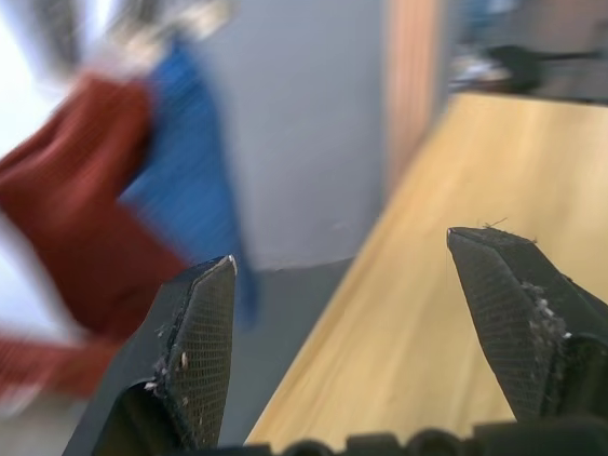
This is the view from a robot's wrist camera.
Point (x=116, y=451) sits 6.0 cm from the camera.
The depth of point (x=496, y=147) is 43.2 cm.
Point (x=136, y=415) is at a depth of 6.4 cm.
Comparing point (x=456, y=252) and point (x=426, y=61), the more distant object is point (x=426, y=61).
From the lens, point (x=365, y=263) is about 33.6 cm away.
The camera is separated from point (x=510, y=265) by 7.6 cm.
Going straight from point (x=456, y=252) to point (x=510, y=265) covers 2.9 cm.
